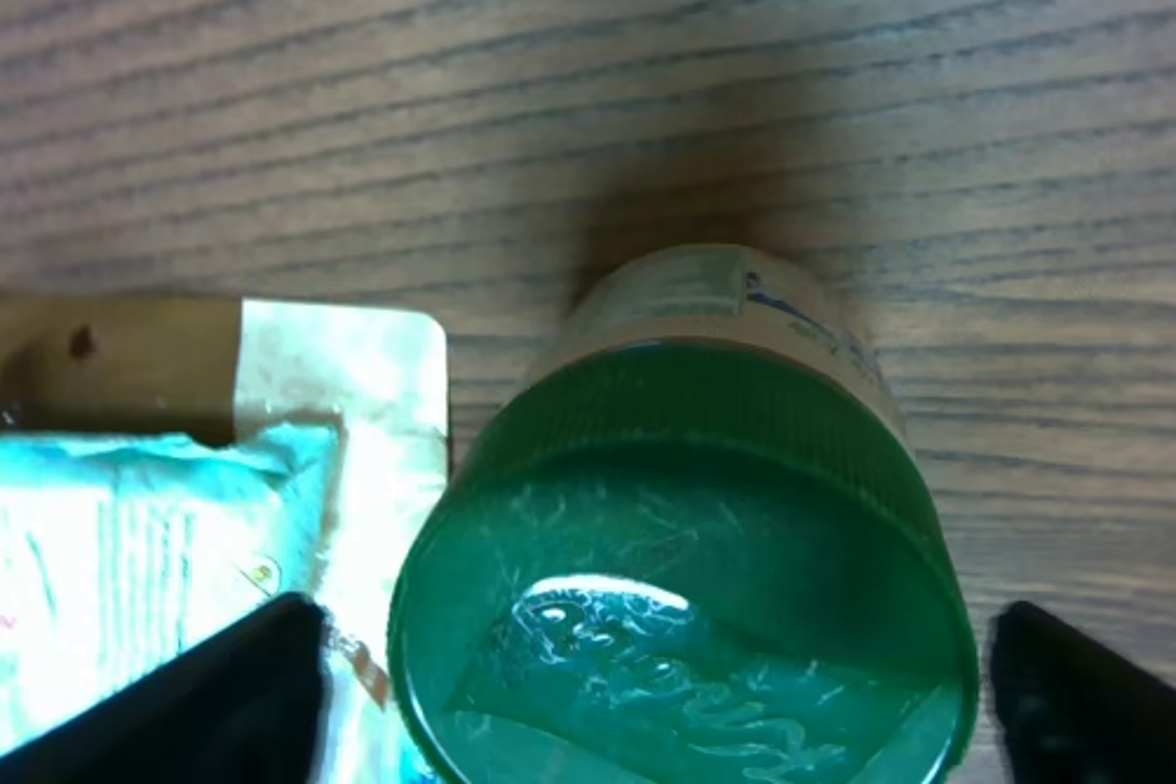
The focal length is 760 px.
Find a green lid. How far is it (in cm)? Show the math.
Position in the image: (677, 618)
Opposite edges: (404, 563), (949, 563)
Size in the image = 949 - 404 = 545 px
True size: about 5.6 cm
Depth = focal length * true size / size in the image = 760 * 5.6 / 545 = 7.8 cm
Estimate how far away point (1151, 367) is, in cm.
15.1
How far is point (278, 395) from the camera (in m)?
0.164
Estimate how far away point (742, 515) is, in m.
0.072
